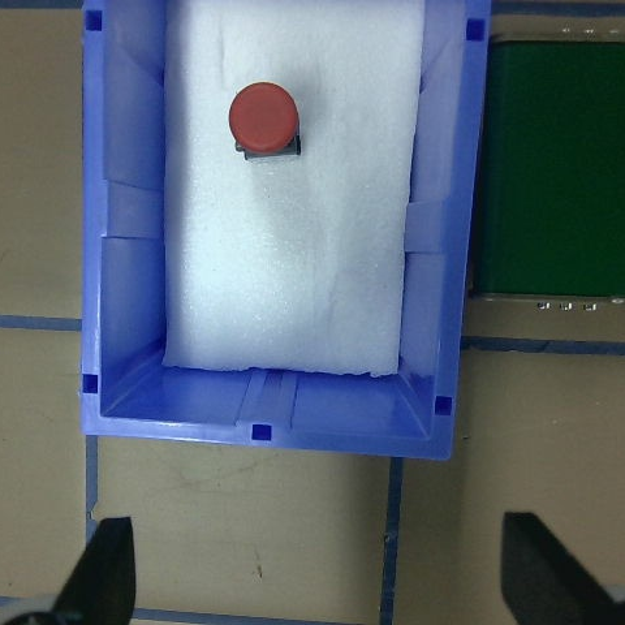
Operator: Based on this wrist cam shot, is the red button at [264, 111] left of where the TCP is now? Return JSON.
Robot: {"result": true}
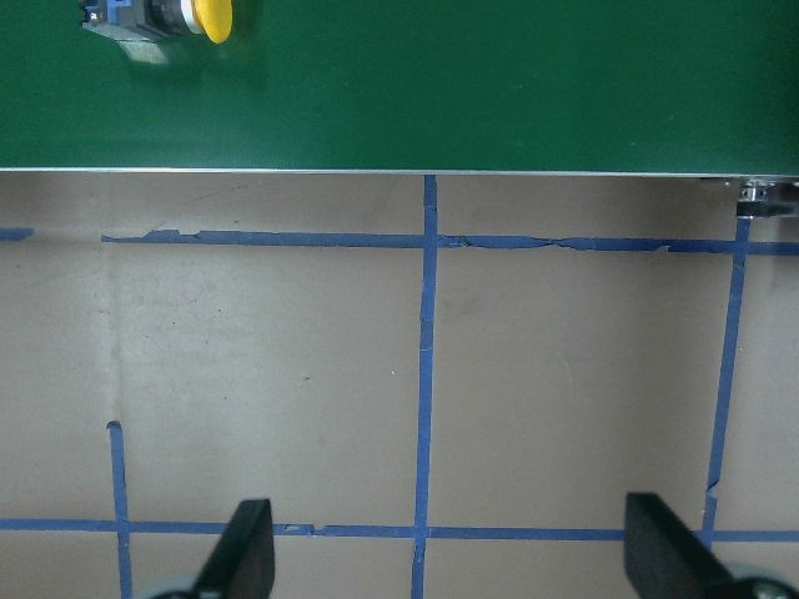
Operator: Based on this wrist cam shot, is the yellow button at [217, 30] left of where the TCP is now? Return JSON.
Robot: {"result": true}
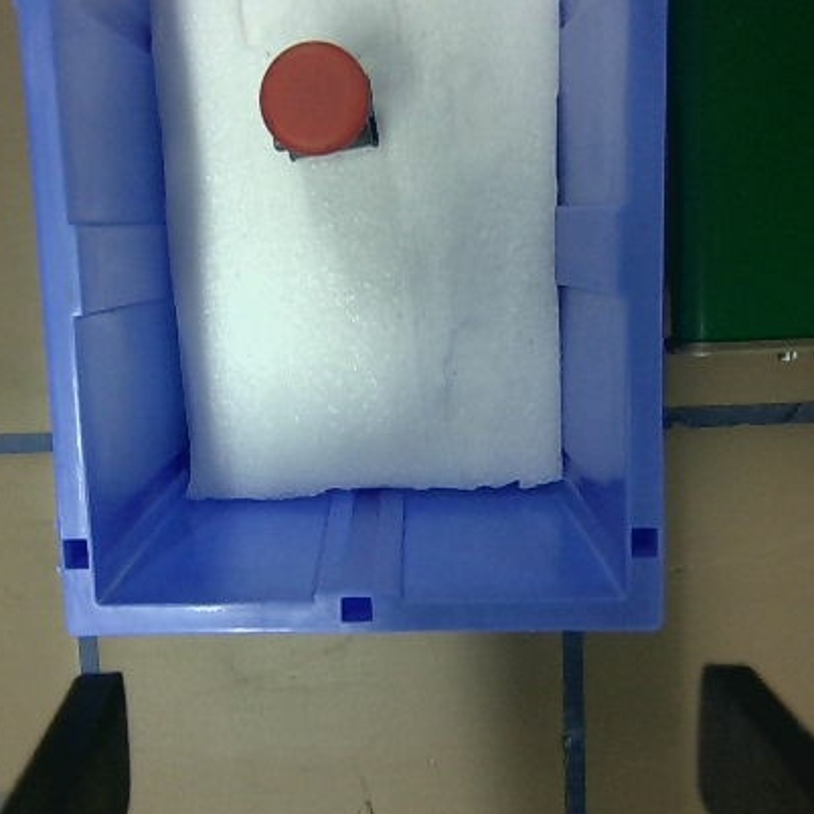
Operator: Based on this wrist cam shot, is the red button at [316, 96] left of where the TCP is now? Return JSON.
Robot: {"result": true}
